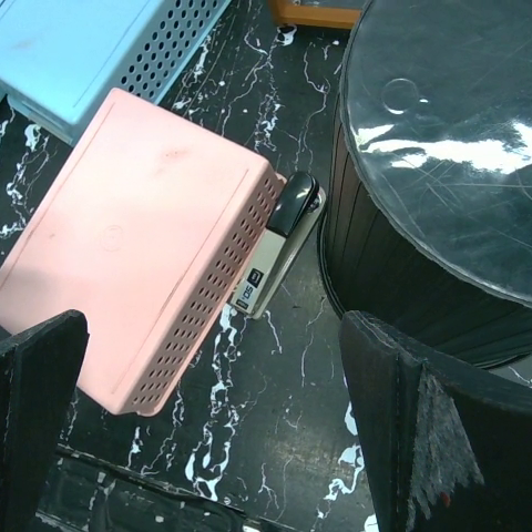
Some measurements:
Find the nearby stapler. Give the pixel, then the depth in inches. (279, 238), 16 in
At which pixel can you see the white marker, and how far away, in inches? Can't see any white marker.
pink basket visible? Yes.
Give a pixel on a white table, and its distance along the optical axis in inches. White table not found.
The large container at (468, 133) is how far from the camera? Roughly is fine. 7 in.
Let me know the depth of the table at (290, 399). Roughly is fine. 17 in.
